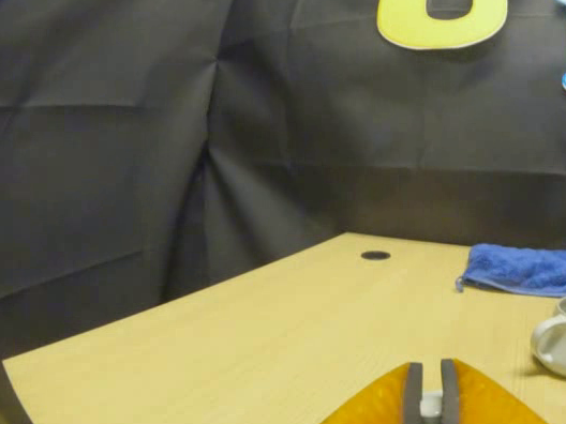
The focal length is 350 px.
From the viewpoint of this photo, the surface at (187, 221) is 96.8 centimetres away.
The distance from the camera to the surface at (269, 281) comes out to 58.7 centimetres.
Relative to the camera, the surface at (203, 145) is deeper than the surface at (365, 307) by 53.5 centimetres.
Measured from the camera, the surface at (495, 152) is 61.0 centimetres away.
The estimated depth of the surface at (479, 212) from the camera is 66.1 centimetres.
